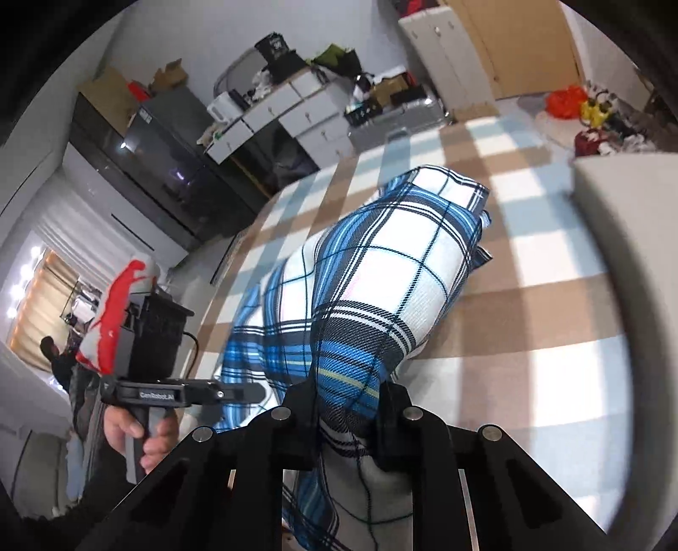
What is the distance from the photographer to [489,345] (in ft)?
0.522

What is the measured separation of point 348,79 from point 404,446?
1.725 metres

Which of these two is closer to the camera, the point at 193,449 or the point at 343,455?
the point at 193,449

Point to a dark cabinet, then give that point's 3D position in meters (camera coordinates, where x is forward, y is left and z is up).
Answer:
[178,169], at (1.550, 1.359, 0.971)

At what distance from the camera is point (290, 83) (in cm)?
107.4

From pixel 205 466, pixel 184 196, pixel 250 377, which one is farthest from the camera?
pixel 184 196

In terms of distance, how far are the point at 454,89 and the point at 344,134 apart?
66.9cm

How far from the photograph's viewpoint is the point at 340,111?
119.3 centimetres

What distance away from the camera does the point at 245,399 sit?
177mm

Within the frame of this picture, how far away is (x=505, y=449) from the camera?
5.6 cm

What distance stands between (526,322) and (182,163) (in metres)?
2.191

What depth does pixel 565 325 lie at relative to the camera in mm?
133

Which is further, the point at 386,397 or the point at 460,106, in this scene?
the point at 460,106

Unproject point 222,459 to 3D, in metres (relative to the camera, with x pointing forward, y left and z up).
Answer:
(0.061, 0.040, -0.051)

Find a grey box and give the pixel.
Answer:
(626, 203)

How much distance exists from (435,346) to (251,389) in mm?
141

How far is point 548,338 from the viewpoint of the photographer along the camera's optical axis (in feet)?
0.447

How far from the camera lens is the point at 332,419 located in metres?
0.084

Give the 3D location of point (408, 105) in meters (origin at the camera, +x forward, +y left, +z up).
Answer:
(0.910, -0.246, 0.819)
